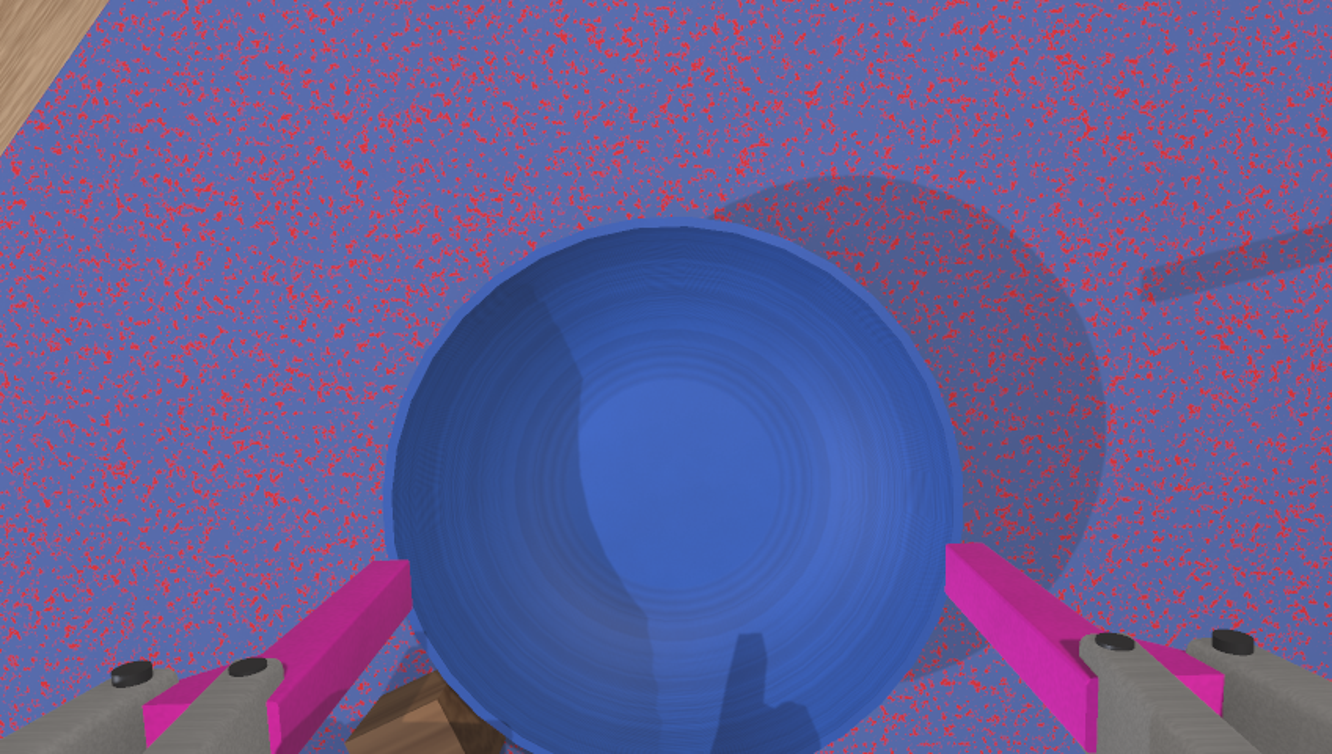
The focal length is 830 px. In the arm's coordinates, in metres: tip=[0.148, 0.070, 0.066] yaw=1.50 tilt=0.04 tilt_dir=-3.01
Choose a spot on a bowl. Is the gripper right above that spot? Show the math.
Bowl: at (673, 495)
Spot straight below the gripper: (677, 453)
Offset right in the picture ≈ -0.002 m
Offset up in the picture ≈ -0.015 m
Picture right, in the arm's axes = (cos(yaw), sin(yaw)) = (cos(1.50), sin(1.50)) = (0.071, 0.997)
Picture up, in the arm's axes = (-sin(yaw), cos(yaw)) = (-0.997, 0.071)
Move = offset right × picture right + offset up × picture up = -0.002 × (0.071, 0.997) + (-0.015) × (-0.997, 0.071) = (0.015, -0.003) m
New position = tip + move = (0.148, 0.070) + (0.015, -0.003) = (0.163, 0.067) m
Distance to move = √(0.015² + (-0.003)²) = 0.015 m
Lined up (within 0.02 m)? 0.015 < 0.02, so yes
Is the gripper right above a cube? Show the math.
Cube: at (424, 723)
Spot straight below the gripper: (677, 453)
Offset right in the picture ≈ -0.086 m
Offset up in the picture ≈ -0.082 m
Picture right, in the arm's axes = (cos(yaw), sin(yaw)) = (cos(1.50), sin(1.50)) = (0.071, 0.997)
Picture up, in the arm's axes = (-sin(yaw), cos(yaw)) = (-0.997, 0.071)
Move = offset right × picture right + offset up × picture up = -0.086 × (0.071, 0.997) + (-0.082) × (-0.997, 0.071) = (0.076, -0.092) m
New position = tip + move = (0.148, 0.070) + (0.076, -0.092) = (0.224, -0.022) m
Distance to move = √(0.076² + (-0.092)²) = 0.119 m
Lined up (within 0.02 m)? 0.119 ≥ 0.02, so no
